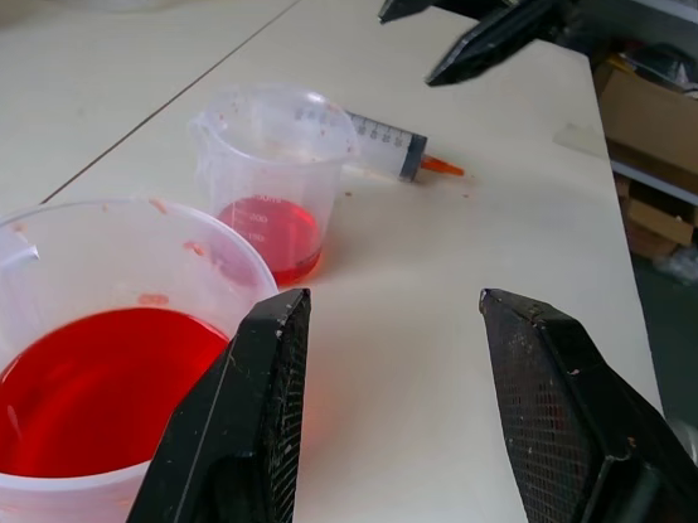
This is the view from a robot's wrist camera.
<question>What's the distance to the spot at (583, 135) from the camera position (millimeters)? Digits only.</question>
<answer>530</answer>
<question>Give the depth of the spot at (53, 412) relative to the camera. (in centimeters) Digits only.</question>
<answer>18.4</answer>
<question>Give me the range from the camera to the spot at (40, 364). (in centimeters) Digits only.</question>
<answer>18.1</answer>
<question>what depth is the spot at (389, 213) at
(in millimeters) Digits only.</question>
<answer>357</answer>
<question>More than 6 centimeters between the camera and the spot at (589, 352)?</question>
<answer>Yep.</answer>
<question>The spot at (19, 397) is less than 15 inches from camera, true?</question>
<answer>Yep.</answer>
